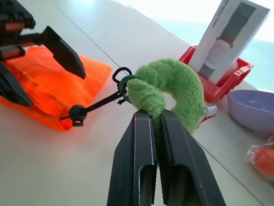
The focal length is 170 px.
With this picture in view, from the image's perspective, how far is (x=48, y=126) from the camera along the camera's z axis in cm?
21.1

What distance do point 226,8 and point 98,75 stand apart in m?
0.27

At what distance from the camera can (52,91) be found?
0.728 ft

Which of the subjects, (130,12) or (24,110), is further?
(130,12)

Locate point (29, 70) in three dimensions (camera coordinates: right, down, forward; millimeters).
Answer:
(-141, -43, 224)

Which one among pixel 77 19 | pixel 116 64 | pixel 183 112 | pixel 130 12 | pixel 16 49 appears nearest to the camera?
pixel 183 112

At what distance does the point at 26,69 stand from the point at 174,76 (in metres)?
0.20

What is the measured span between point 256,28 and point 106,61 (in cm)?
29.2

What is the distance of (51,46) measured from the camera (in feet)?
0.69

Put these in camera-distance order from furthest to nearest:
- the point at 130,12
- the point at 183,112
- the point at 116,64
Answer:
the point at 130,12 > the point at 116,64 > the point at 183,112

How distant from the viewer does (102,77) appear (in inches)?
11.79

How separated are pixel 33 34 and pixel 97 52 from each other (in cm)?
20.7

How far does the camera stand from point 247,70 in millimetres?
385

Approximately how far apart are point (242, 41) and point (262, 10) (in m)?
0.05

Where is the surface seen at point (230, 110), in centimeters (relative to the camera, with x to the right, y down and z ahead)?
(19.8, 1.6, 34.9)

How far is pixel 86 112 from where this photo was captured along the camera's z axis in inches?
7.34

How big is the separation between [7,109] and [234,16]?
391 millimetres

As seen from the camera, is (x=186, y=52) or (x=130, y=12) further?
(x=130, y=12)

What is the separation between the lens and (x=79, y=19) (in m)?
0.52

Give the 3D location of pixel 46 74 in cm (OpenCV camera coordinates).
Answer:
(-12.2, -3.9, 23.2)

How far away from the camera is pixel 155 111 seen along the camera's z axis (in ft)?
0.28

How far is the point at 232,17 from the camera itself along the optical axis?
0.31 metres
